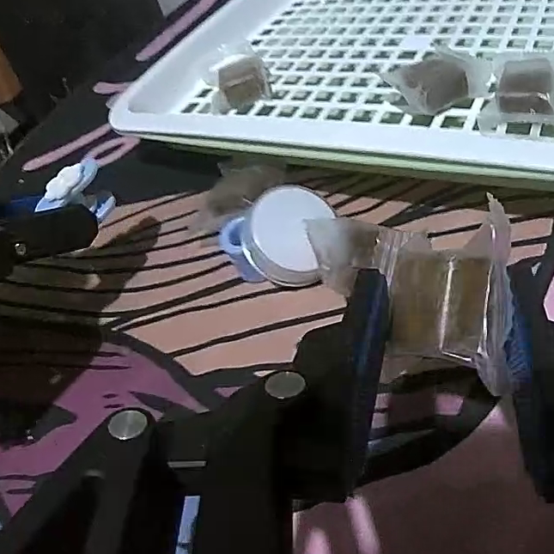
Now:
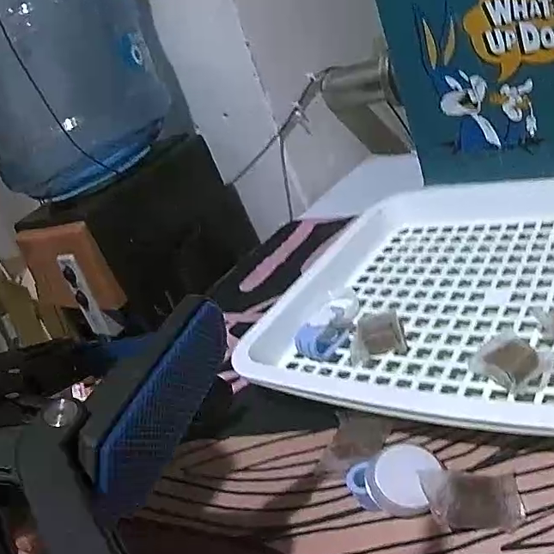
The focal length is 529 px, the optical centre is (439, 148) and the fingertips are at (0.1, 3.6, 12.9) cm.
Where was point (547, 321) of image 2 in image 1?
[472, 66]
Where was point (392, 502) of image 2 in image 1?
[276, 264]
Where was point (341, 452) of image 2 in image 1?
[218, 207]
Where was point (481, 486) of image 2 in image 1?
[384, 242]
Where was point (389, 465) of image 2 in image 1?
[270, 213]
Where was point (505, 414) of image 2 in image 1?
[417, 143]
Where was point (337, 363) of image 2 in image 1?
[226, 113]
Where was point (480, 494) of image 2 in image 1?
[383, 251]
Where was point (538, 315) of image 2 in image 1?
[462, 59]
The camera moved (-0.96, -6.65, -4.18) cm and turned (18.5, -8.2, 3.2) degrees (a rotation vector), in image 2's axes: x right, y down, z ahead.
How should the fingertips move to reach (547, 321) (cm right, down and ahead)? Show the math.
Match in image 1: (472, 66)
Lens distortion: too large to triangulate
Estimated depth ≈ 29.4 cm
Right of the camera ≈ 6.3 cm
Down from the camera ≈ 10.1 cm
From the fingertips = (right, down, depth) - fingertips = (6.3, 10.1, 29.4) - (0.1, 3.6, 12.9) = (6.2, 6.5, 16.5) cm
Would the fingertips close on that exact spot? no
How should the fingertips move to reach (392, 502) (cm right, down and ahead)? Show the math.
Match in image 1: (276, 264)
Lens distortion: large, but it mostly cancels out here
With the camera's turn undone = (276, 264) rotated by (-18.5, 8.2, -3.2) degrees = (353, 465)
Parallax in x = 353 - 392 = -39 px
Pixels from centre = 353 - 439 = -86 px
Depth = (focal length × move right - pixels from centre × move ahead) / parallax = (529 × (-0.96) - (-86) × (-4.18)) / (-39) = (-507.84 - 359.48) / (-39) = -867.32 / (-39) = 22.2 cm
Right of the camera ≈ -2.4 cm
Down from the camera ≈ 17.8 cm
From the fingertips = (right, down, depth) - fingertips = (-2.4, 17.8, 22.2) - (0.1, 3.6, 12.9) = (-2.5, 14.2, 9.3) cm
Would the fingertips close on that exact spot? no
